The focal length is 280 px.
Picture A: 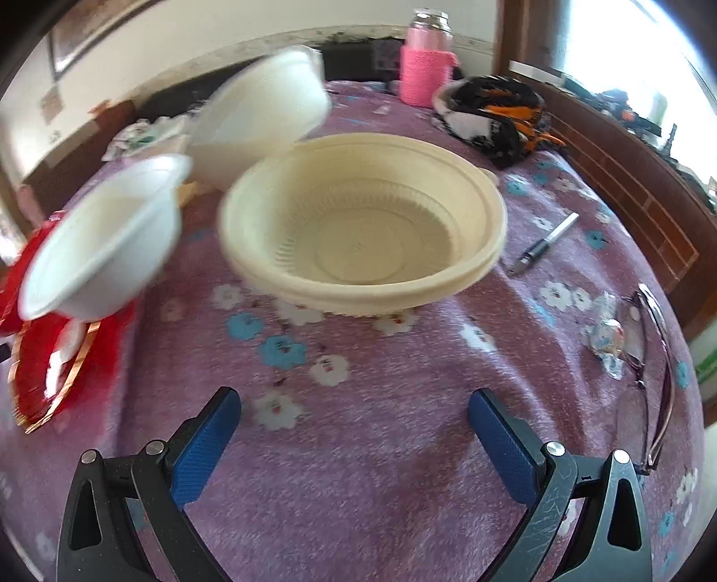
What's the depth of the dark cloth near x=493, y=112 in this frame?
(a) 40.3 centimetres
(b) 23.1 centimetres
b
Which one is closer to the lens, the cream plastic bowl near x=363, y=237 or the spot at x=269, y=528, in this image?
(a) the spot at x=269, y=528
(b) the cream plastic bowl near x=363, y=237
a
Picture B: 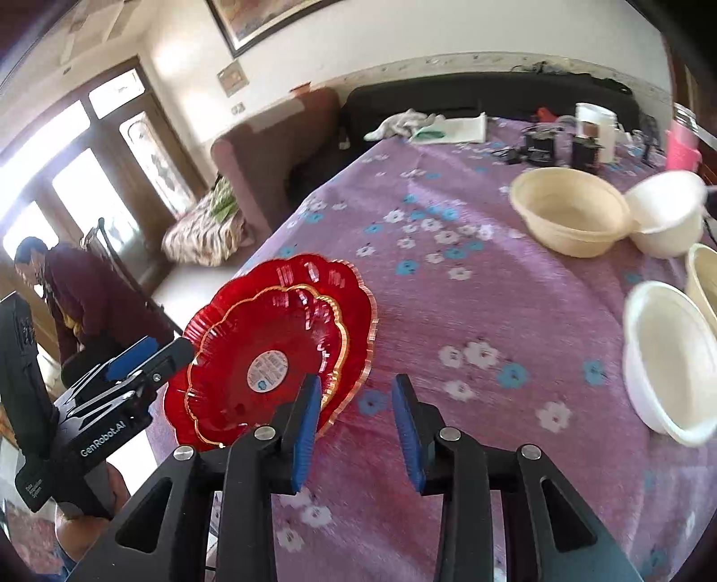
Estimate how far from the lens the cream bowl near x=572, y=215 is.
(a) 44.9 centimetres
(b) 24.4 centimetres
b
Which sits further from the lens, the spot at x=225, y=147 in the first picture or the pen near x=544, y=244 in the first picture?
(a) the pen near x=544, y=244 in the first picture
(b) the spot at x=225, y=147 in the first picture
a
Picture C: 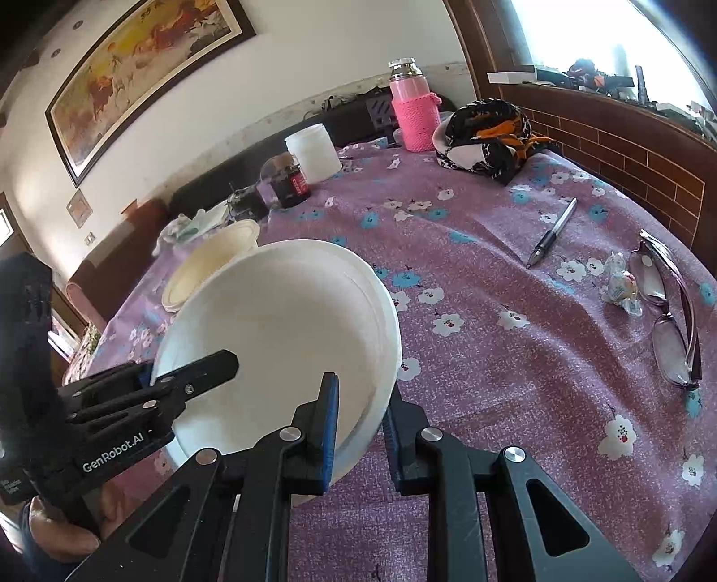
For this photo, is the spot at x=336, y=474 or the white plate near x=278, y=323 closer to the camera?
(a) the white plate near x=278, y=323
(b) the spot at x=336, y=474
b
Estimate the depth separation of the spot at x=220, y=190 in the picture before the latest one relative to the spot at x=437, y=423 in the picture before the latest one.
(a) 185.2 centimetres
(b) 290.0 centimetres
a
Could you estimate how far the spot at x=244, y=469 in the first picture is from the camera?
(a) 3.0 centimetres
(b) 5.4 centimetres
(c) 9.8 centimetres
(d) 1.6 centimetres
c
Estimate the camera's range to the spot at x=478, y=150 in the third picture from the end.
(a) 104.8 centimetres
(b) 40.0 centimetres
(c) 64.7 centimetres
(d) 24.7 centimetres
d
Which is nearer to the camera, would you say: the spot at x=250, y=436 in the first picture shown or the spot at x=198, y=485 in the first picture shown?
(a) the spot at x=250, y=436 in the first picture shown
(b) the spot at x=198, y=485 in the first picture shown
b
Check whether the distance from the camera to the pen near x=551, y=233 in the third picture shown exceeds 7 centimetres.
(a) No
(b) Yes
b
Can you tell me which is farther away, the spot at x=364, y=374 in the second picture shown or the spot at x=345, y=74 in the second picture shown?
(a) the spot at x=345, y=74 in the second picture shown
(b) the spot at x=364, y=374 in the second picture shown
a
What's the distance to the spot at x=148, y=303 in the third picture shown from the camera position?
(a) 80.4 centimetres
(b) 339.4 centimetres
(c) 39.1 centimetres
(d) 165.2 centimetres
c
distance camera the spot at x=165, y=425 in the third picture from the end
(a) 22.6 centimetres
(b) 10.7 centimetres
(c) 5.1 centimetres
b
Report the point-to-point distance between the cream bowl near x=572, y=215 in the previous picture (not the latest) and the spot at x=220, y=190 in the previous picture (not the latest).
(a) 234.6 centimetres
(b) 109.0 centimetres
a
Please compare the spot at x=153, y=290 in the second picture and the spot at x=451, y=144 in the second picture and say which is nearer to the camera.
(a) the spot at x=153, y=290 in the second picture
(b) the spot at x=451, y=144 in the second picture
b
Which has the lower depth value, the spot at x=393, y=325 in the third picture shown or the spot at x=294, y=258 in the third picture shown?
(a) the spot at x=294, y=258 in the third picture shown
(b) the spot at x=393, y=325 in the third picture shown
b
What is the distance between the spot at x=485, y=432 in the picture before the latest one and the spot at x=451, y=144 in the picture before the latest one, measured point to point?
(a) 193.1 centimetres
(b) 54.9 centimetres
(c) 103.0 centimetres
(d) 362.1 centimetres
b
